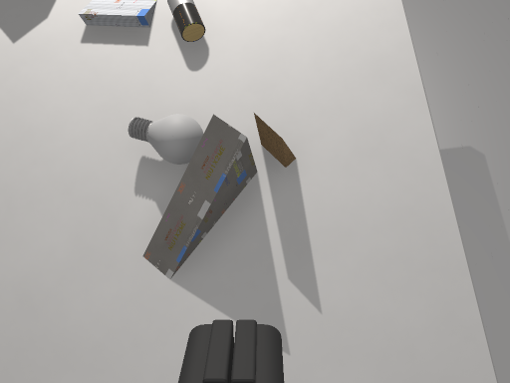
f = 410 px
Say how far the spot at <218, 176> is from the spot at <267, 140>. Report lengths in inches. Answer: 3.1 in
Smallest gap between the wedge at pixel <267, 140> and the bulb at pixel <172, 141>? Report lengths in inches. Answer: 2.5 in
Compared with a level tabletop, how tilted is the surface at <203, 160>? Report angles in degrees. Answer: 31°
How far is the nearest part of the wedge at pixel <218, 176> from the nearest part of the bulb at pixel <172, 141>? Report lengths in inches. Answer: 0.7 in
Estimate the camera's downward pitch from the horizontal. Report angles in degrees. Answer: 71°
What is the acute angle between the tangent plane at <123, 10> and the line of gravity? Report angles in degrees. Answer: 66°
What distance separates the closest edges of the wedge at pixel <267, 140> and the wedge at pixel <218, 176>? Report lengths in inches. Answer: 1.1 in
